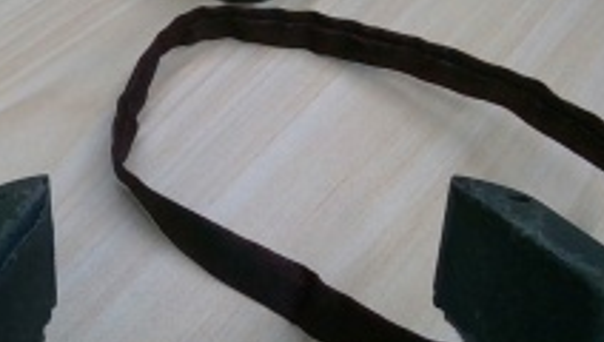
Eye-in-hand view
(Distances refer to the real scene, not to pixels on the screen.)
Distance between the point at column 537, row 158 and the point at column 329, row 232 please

74 millimeters

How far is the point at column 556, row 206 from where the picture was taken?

199 millimeters

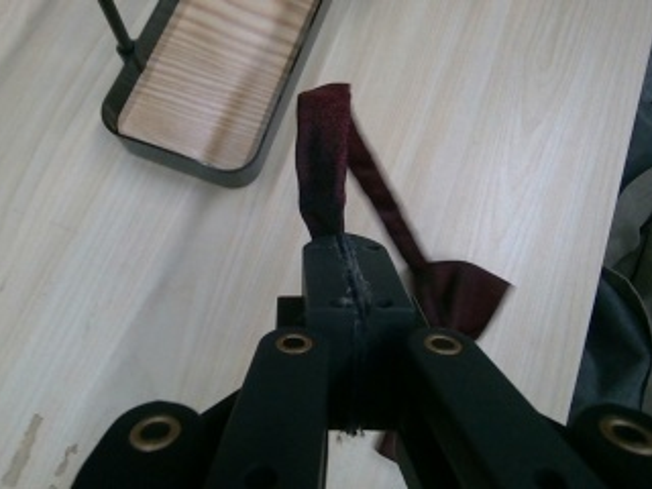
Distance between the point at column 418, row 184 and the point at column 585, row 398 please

196 millimeters

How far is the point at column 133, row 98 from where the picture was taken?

275 millimeters

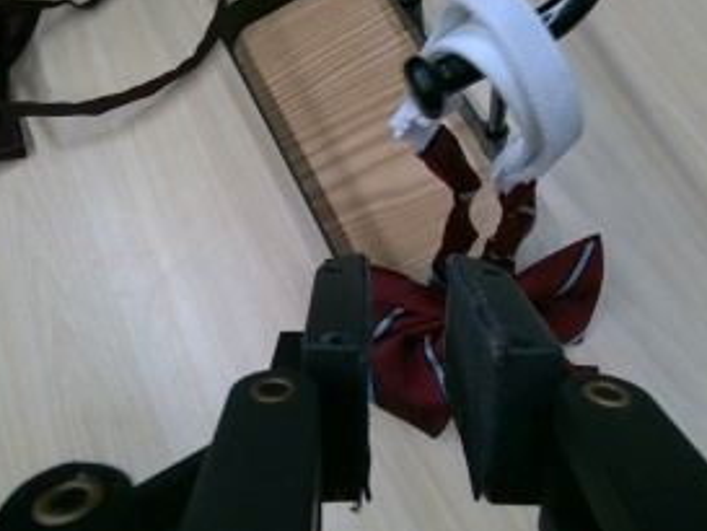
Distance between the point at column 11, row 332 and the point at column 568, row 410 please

338 millimeters

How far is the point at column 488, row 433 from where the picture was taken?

75 millimeters

